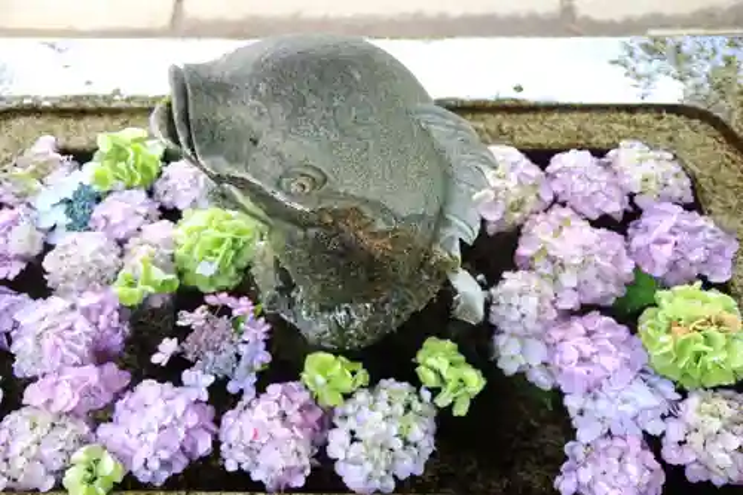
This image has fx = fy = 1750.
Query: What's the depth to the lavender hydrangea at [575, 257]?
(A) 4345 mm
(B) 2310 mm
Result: B
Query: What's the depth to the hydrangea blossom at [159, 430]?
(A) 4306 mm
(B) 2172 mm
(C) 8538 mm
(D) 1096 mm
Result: B
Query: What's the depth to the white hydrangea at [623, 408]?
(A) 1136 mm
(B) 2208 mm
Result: B
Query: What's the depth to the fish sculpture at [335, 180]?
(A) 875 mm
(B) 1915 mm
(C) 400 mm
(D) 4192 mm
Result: B
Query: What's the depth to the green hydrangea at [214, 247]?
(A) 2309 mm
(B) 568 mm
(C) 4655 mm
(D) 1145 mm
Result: A
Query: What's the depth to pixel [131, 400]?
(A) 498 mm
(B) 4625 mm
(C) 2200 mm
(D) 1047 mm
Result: C
